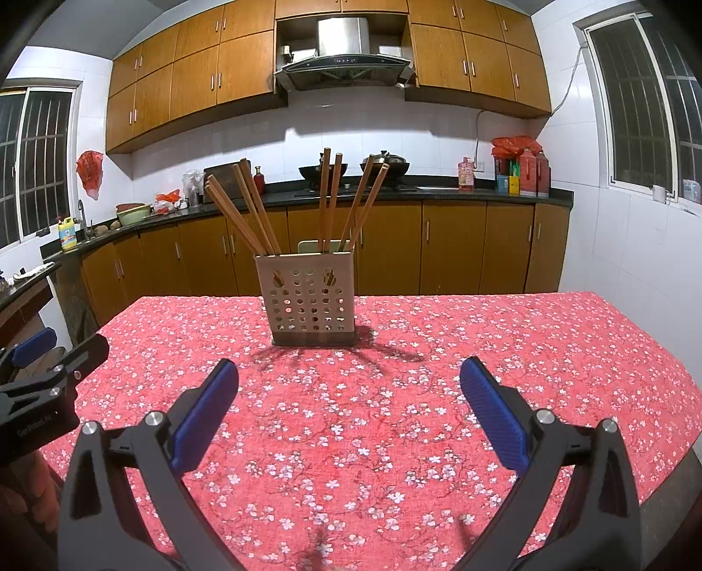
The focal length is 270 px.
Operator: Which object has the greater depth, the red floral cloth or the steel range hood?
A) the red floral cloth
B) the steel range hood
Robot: B) the steel range hood
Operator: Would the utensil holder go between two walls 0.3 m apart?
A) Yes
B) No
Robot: A) Yes
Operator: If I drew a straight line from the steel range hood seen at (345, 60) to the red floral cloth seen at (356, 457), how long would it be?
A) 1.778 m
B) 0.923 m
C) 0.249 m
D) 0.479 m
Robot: A) 1.778 m
